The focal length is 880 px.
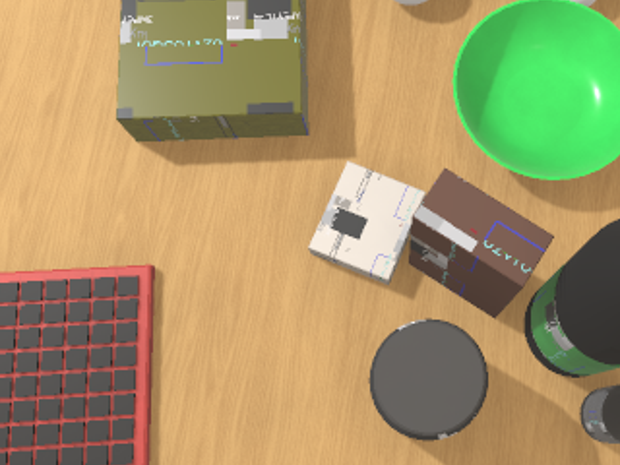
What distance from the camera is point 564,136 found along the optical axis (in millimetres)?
774

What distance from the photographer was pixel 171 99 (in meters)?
0.76

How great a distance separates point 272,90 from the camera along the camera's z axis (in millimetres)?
749

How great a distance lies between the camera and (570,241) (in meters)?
0.76

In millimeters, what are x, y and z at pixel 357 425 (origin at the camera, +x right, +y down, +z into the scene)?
(41, 159, 744)

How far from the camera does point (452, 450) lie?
0.73 m

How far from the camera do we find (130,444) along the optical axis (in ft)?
2.44

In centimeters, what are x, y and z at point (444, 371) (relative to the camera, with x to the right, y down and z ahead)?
(9.6, 9.8, 62.5)

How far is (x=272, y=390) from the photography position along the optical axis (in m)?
0.76

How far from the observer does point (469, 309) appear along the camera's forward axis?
75.4cm

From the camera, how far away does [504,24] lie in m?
0.77
